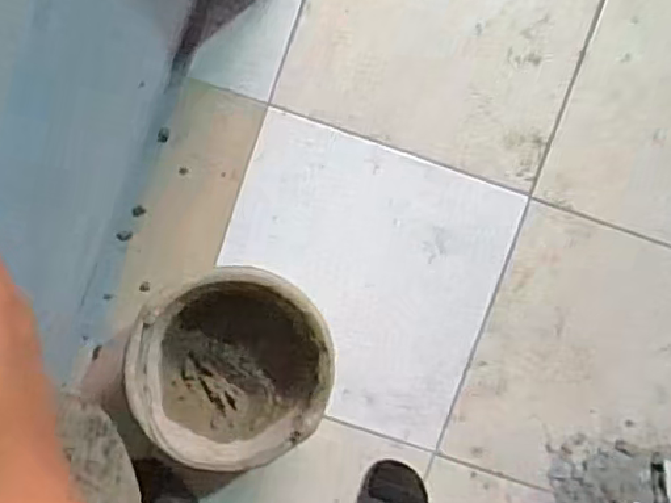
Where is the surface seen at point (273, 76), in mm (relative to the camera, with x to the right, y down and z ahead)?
(-92, -249, 1100)

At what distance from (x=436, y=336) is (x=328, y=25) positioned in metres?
0.481

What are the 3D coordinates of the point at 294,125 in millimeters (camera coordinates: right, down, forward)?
(-63, -182, 1113)

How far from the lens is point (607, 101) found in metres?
1.176

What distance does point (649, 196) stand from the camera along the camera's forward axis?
1.190 metres

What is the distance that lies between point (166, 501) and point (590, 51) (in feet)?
2.940

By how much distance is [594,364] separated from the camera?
3.938ft

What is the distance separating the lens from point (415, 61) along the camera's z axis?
44.39 inches

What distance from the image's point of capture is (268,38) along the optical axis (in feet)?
3.592

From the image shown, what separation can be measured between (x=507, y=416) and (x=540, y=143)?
41.0 cm

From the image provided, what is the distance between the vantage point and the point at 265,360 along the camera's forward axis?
1.072 metres

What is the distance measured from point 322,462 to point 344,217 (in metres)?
0.378

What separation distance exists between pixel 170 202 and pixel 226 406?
0.306 meters

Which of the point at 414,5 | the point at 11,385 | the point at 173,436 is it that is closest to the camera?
the point at 11,385

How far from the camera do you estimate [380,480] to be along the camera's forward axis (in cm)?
114.4

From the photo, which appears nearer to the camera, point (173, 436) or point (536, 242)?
point (173, 436)

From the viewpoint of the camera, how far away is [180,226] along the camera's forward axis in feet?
3.614

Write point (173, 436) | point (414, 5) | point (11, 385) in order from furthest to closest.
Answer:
point (414, 5), point (173, 436), point (11, 385)

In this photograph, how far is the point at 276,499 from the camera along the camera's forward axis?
116.9 cm

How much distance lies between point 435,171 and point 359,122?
130 millimetres

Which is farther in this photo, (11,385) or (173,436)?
(173,436)

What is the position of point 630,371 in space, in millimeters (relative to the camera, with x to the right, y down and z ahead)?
(443, 184, 1211)
